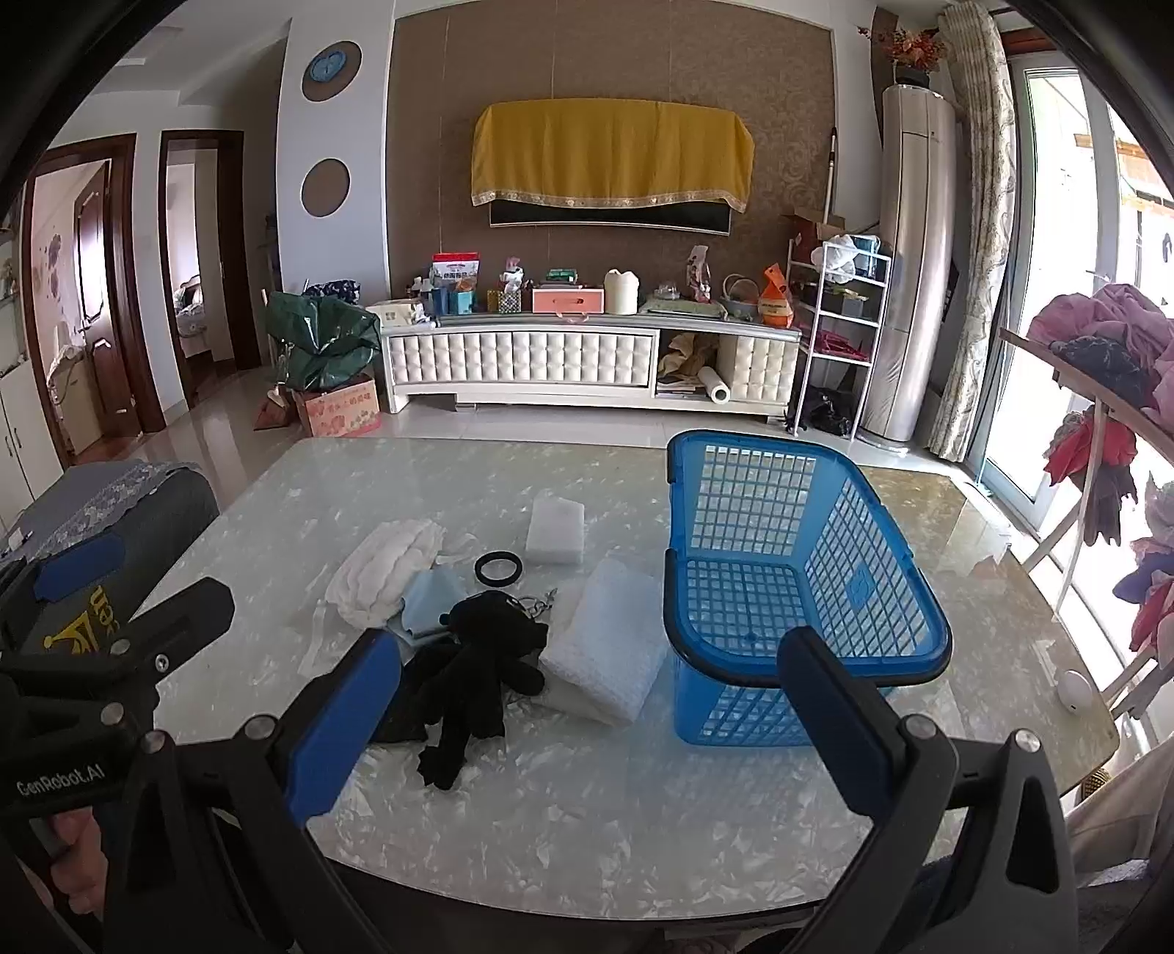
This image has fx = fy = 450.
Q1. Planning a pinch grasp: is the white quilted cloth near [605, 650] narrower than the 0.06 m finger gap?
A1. No

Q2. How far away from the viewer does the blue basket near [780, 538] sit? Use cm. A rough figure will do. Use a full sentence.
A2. From where the picture was taken, the blue basket near [780, 538] is about 42 cm away.

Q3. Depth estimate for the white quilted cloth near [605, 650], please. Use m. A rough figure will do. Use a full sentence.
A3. In this image, the depth of the white quilted cloth near [605, 650] is roughly 0.30 m.

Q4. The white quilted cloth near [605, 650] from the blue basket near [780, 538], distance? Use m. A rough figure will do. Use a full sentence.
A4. The blue basket near [780, 538] lies at a distance from the white quilted cloth near [605, 650] of about 0.23 m.

